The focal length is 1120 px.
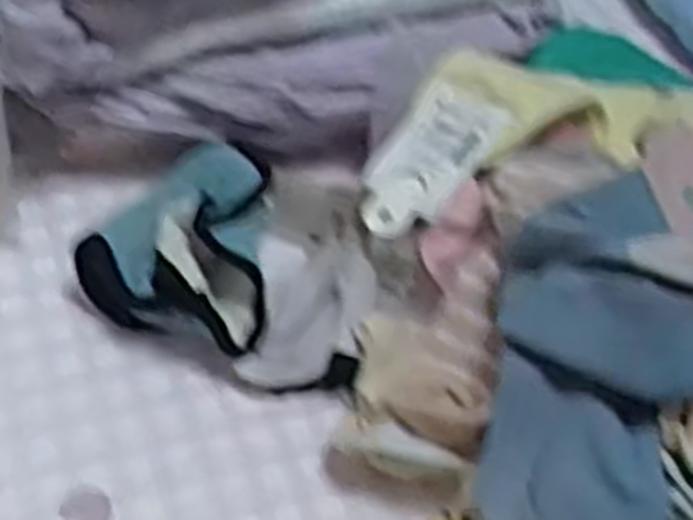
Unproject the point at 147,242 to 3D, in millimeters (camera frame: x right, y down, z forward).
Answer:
(-102, -9, 569)

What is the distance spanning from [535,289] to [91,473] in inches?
8.75

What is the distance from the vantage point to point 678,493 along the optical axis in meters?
0.476

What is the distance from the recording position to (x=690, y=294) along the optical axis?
0.474 metres

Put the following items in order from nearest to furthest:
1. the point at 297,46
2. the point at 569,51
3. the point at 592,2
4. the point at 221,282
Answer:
the point at 221,282 → the point at 297,46 → the point at 569,51 → the point at 592,2

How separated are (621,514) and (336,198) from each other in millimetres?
228

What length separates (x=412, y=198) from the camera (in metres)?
0.572

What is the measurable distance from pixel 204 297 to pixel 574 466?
0.188m

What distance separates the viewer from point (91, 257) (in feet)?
1.841

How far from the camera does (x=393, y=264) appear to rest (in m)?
0.604

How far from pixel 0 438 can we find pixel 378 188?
8.90 inches

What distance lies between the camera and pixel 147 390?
0.558m

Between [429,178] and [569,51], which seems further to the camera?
[569,51]

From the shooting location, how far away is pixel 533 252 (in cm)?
49.0

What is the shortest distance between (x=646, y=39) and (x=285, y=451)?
1.438 feet

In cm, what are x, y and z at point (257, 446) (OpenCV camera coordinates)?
(-4.4, 9.1, 54.6)

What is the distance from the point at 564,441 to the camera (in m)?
0.482

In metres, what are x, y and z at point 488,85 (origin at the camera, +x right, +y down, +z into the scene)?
(0.075, -0.092, 0.596)

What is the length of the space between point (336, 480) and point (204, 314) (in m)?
0.101

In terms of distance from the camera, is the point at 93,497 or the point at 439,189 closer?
the point at 93,497

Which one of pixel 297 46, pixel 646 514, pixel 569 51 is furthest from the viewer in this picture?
pixel 569 51

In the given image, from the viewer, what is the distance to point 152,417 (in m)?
0.548
